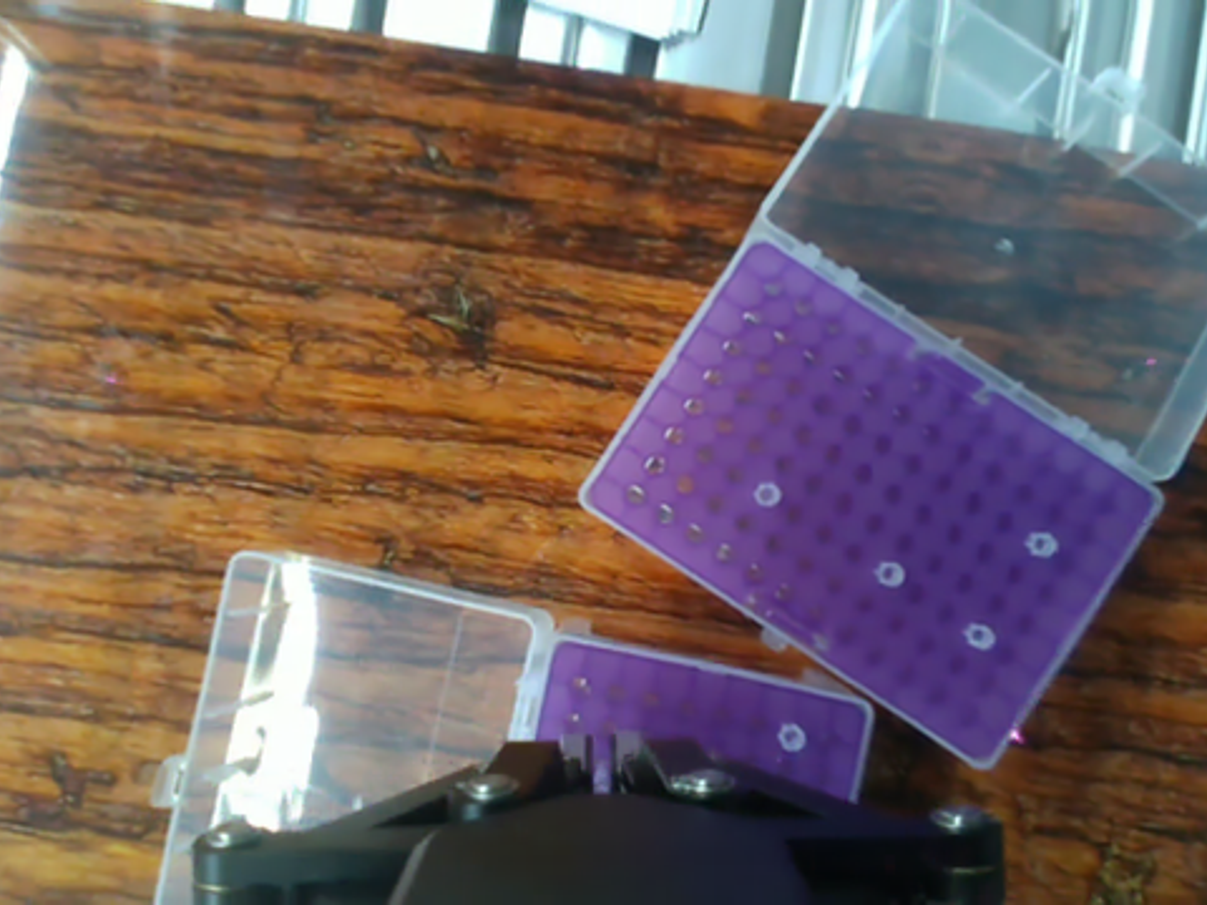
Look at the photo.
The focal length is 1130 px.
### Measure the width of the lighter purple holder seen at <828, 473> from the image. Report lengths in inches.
It's about 3.1 in across.

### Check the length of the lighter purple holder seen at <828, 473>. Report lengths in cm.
About 12.2 cm, I think.

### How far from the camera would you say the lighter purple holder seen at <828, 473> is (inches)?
11.1 in or so.

